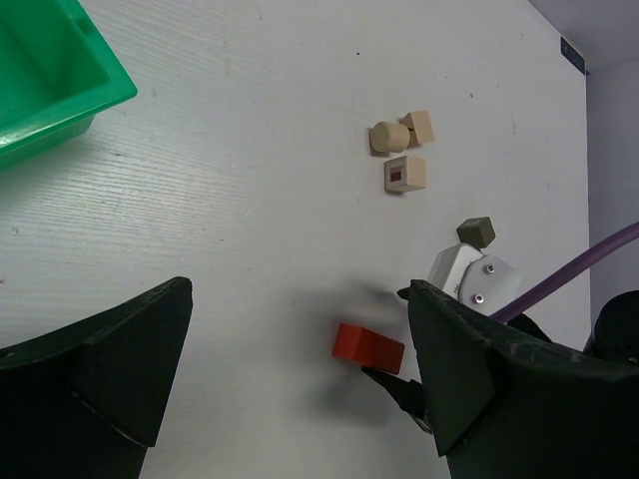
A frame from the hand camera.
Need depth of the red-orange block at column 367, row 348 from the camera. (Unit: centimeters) 34.1cm
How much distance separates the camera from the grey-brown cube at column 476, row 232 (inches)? 17.9in
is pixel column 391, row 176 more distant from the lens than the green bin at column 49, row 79 yes
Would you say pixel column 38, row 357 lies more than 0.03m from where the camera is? yes
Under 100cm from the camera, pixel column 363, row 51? yes
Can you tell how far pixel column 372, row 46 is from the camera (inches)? 15.9in
